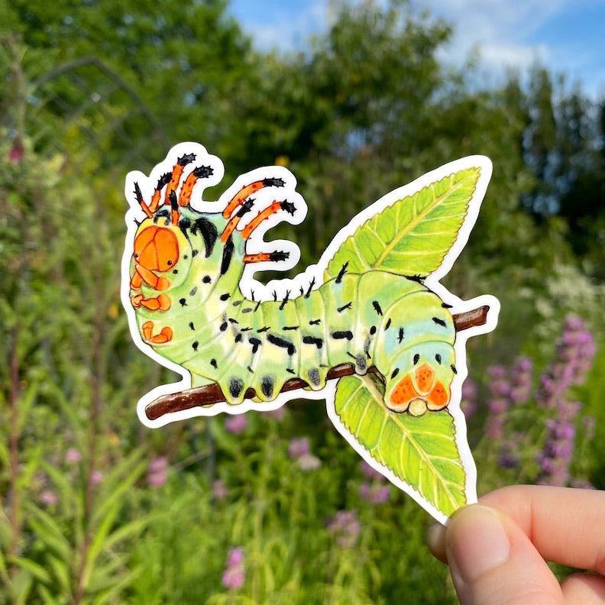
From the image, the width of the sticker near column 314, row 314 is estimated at 3.5 inches.
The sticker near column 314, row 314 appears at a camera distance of 6.7 inches.
